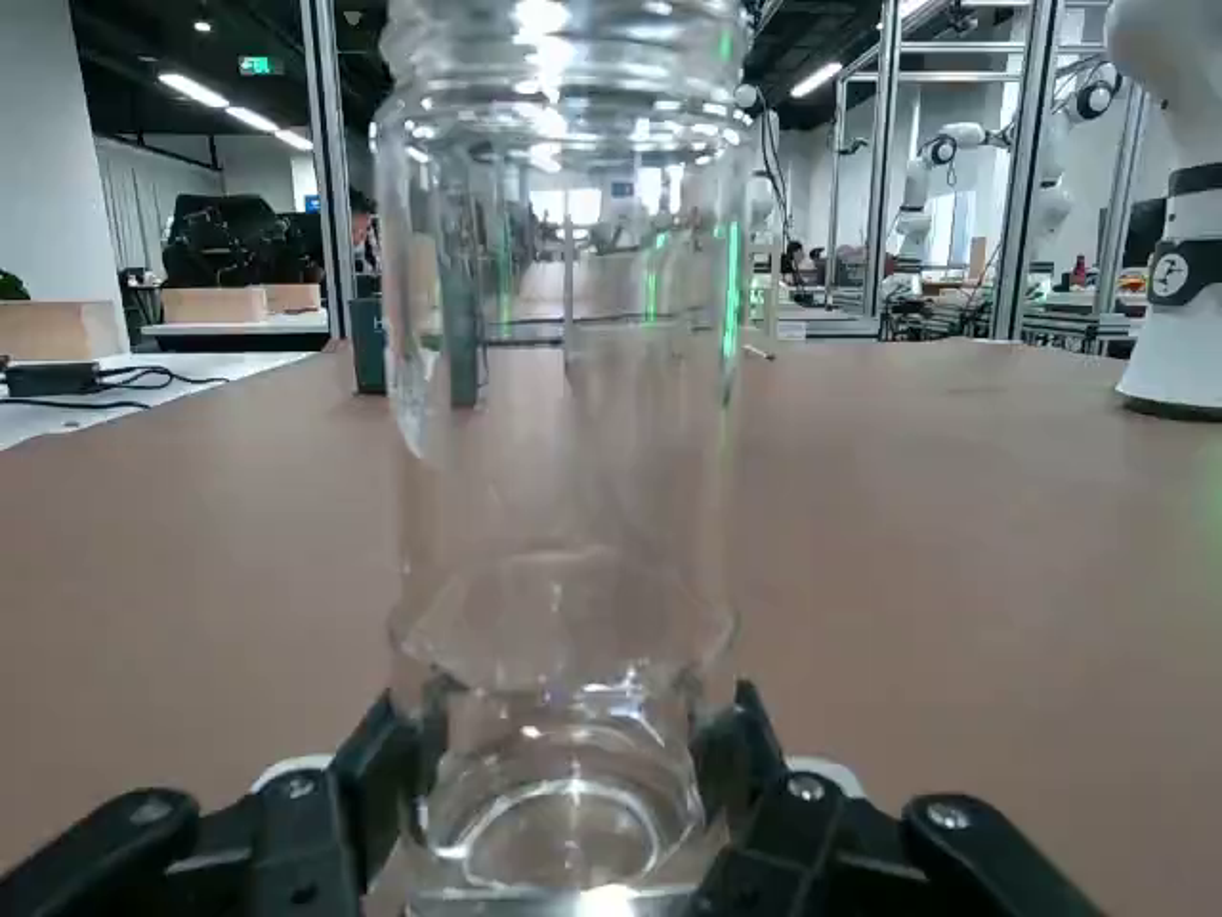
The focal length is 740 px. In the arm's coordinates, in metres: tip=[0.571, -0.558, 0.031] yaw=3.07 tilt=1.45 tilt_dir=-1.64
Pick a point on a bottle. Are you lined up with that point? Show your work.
Bottle: pixel (562, 163)
Where the gripper would land if lowered straight down: (580, 858)
Gap right in the image ≈ 0.004 m
Gap up in the image ≈ -0.027 m, ignoring height (the point only appears above the landing spot because of the viewpoint)
Image right, in the arm's axes = (cos(yaw), sin(yaw)) = (cos(3.07), sin(3.07)) = (-0.997, 0.072)
Image up, in the arm's axes = (-sin(yaw), cos(yaw)) = (-0.072, -0.997)
Move = gap right × image right + gap up × image up = 0.004 × (-0.997, 0.072) + (-0.027) × (-0.072, -0.997) = (-0.002, 0.027) m
New position = tip + move = (0.571, -0.558) + (-0.002, 0.027) = (0.569, -0.531) m
Length of the move = √((-0.002)² + 0.027²) = 0.027 m
Lined up (within 0.02 m)? 0.027 ≥ 0.02, so no
